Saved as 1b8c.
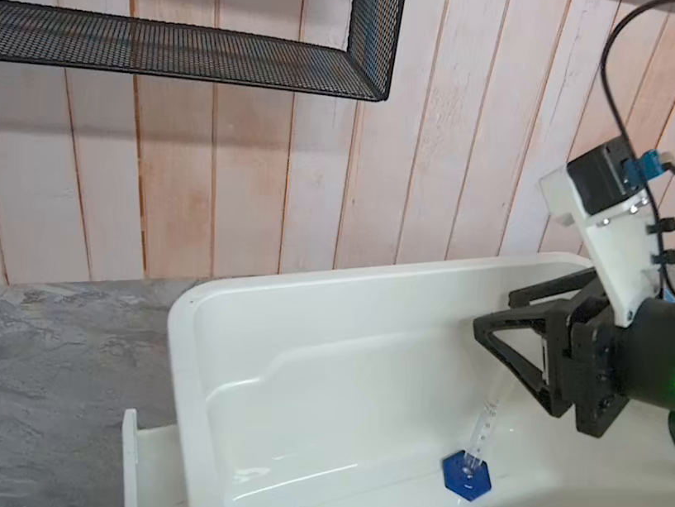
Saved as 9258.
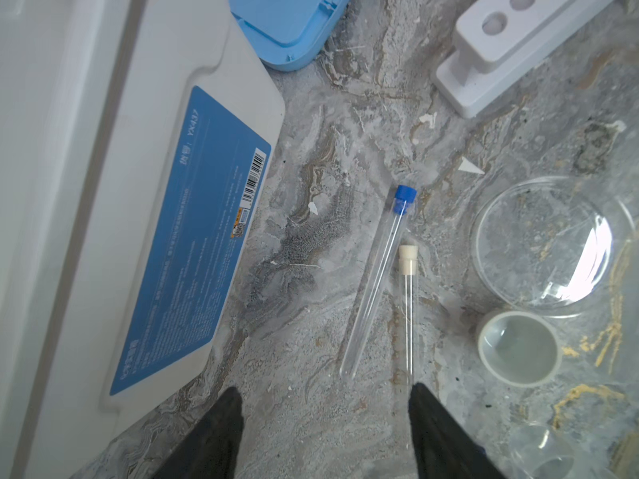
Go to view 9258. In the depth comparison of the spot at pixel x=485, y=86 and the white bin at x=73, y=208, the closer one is the white bin at x=73, y=208.
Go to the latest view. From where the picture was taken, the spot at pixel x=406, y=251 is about twenty-one centimetres away.
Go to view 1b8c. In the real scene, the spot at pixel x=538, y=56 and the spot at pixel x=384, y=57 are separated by twenty-eight centimetres, point to point.
